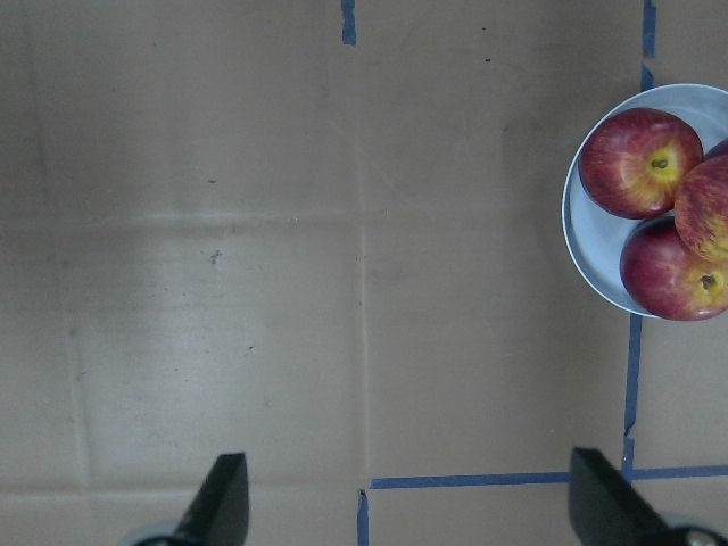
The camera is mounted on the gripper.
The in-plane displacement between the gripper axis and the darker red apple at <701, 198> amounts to 19.8 cm right and 8.7 cm up.
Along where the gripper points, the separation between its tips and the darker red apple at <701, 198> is 18.4 cm.
